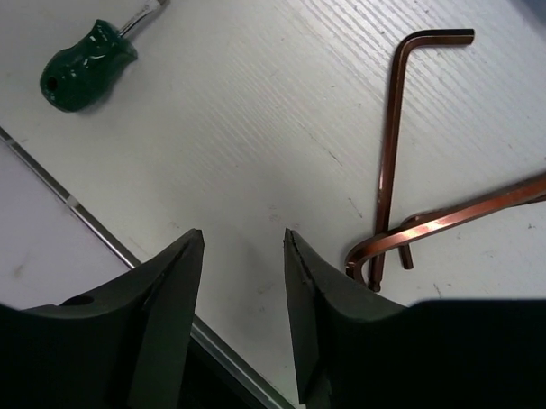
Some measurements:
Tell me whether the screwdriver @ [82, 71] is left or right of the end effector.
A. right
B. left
B. left
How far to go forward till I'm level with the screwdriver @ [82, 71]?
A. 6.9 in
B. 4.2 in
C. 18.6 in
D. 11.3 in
B. 4.2 in
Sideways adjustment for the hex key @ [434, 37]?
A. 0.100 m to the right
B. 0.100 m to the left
A. 0.100 m to the right
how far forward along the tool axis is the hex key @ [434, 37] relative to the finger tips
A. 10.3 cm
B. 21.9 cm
A. 10.3 cm
